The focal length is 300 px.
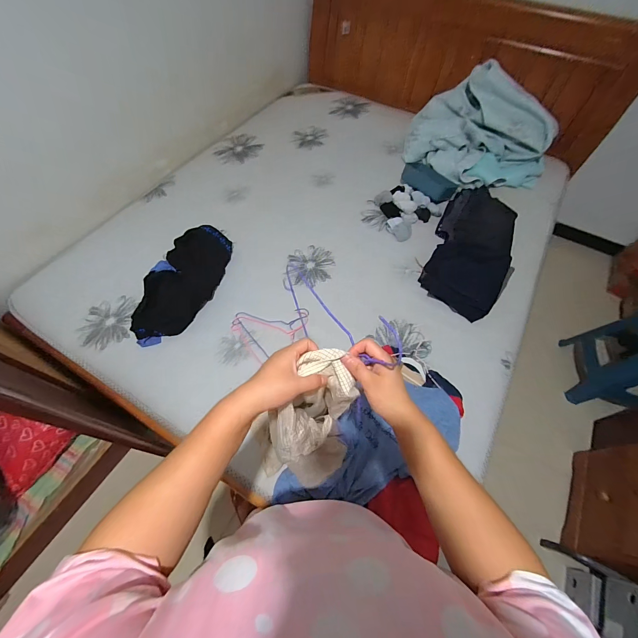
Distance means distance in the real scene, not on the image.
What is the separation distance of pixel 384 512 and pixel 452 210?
3.918 ft

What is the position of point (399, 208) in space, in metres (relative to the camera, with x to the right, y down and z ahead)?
(0.375, -0.512, 1.392)

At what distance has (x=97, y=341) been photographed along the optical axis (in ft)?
3.450

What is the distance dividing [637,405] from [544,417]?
1.087 ft

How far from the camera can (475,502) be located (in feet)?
1.173

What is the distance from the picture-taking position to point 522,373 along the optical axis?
65.05 inches

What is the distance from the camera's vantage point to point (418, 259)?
1258mm

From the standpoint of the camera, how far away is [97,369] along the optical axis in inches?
40.26

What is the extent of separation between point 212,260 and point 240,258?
0.434 feet

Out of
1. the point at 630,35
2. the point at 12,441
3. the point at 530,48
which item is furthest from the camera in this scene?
the point at 530,48

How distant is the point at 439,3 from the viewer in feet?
4.813

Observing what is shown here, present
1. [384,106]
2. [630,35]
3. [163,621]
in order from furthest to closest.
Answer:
1. [384,106]
2. [630,35]
3. [163,621]

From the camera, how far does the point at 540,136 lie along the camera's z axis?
4.693 feet

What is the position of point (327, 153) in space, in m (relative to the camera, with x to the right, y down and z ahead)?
(0.044, -0.895, 1.624)

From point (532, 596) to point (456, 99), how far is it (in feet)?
6.435

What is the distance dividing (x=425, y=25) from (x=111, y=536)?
224.4 centimetres

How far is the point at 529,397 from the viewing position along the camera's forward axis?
61.15 inches

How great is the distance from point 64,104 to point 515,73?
2031mm

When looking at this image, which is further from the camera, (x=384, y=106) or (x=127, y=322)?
(x=384, y=106)

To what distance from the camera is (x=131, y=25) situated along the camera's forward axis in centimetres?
119.4

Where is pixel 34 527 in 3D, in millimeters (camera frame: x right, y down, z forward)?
(-1017, 746, 1074)

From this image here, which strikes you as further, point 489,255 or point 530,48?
point 530,48

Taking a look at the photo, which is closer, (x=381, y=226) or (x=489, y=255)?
(x=489, y=255)
